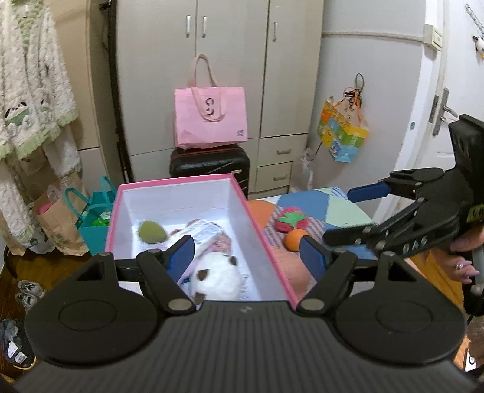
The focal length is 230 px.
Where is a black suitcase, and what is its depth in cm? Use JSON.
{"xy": [210, 167], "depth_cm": 96.0}
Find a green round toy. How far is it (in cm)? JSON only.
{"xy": [151, 232], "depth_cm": 36.7}
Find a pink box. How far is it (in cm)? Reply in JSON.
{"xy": [257, 230], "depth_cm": 30.3}
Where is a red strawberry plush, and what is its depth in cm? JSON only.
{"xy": [292, 219], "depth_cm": 43.2}
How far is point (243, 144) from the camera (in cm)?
123.2
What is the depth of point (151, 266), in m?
0.086
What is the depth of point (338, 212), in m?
0.512
